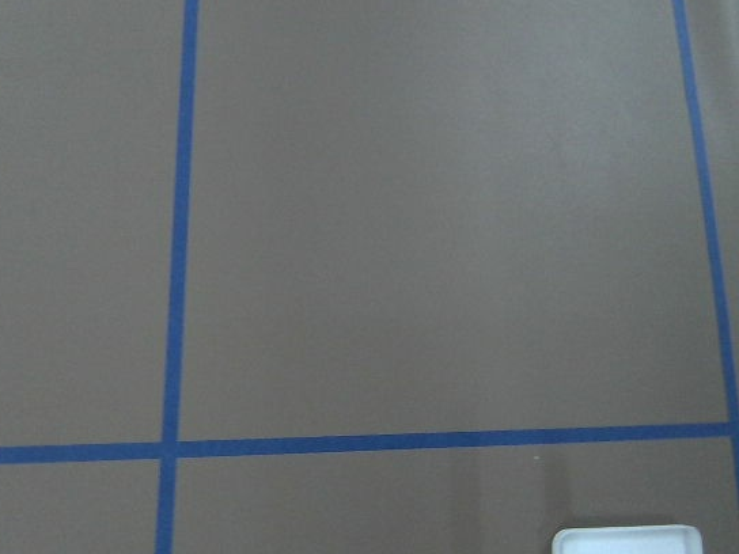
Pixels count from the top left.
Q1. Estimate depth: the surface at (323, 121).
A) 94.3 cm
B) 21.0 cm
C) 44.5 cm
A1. C

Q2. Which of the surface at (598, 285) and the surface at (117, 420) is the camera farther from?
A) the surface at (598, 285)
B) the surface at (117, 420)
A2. A

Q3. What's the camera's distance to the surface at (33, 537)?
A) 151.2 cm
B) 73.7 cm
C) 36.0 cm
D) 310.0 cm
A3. C

